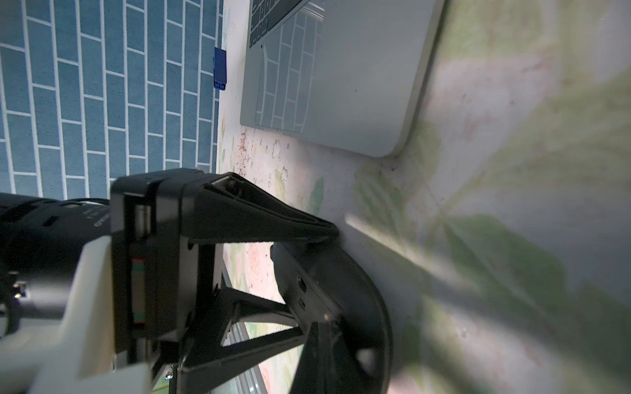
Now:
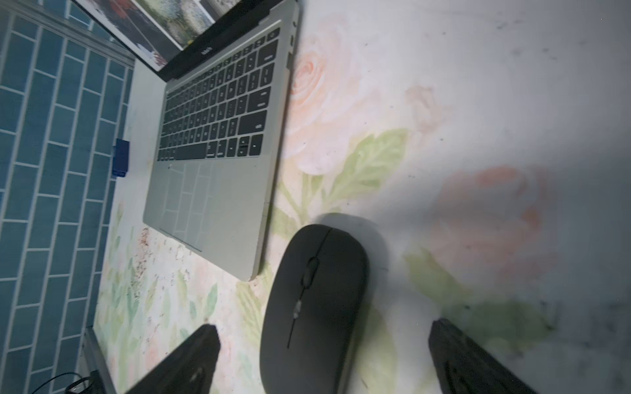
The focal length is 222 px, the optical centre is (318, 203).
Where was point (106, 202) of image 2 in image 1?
[214, 122]
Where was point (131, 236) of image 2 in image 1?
[232, 146]
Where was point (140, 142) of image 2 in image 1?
[233, 46]
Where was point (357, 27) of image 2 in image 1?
out of view
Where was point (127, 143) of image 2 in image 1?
[224, 52]
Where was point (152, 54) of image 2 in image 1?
out of view
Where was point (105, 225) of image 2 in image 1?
[215, 143]
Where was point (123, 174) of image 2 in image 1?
[223, 87]
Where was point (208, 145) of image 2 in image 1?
out of view
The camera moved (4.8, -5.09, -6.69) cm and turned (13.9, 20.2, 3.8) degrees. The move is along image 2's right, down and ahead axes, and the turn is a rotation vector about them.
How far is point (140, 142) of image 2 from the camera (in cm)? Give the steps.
Match in image 1: (233, 46)
Lens distortion: small, but non-square pixels can throw off triangulation
Estimated depth ≈ 47.8 cm
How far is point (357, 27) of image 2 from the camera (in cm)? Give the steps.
Match in image 1: out of view, so can't triangulate
Estimated depth ≈ 14.0 cm
